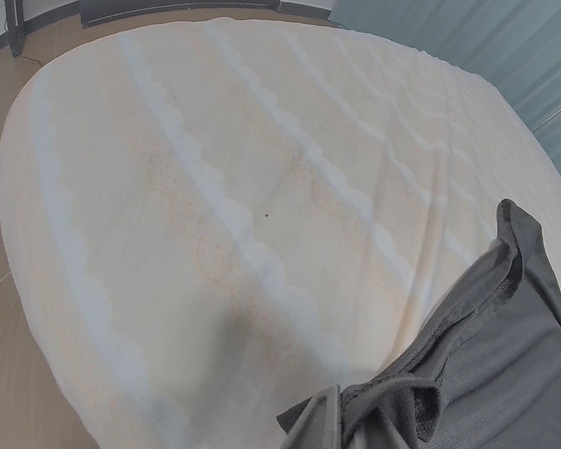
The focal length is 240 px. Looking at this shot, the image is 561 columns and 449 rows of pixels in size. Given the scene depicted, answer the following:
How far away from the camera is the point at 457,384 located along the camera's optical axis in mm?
100

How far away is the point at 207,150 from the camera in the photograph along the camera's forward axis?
0.148 m

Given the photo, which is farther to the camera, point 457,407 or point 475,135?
point 475,135

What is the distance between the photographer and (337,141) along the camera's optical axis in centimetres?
18.5

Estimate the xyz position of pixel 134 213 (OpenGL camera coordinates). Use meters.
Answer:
(-0.073, 0.007, -0.119)

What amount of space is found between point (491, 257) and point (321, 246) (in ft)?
0.545

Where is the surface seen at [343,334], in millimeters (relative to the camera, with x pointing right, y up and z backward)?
(30, -55, -112)

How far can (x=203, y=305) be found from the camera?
0.346 feet

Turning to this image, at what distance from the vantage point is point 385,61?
1.010ft

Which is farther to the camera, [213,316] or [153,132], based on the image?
[153,132]

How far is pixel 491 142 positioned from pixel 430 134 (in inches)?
9.01

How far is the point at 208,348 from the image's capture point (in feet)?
0.318

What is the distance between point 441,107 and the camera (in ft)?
0.992

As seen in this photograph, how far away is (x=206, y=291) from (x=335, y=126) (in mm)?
158

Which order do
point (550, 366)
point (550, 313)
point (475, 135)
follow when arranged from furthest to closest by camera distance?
point (475, 135), point (550, 313), point (550, 366)

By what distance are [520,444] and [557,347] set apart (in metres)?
0.149

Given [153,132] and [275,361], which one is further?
[153,132]

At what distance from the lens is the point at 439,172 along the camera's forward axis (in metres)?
0.207

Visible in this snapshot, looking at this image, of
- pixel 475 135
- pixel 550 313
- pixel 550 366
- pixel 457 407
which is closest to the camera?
pixel 457 407

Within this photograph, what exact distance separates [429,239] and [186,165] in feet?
0.555

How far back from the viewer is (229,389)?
3.55 inches

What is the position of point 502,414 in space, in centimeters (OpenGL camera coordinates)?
(15.2, -13.3, -9.2)

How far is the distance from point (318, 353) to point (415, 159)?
0.194 metres
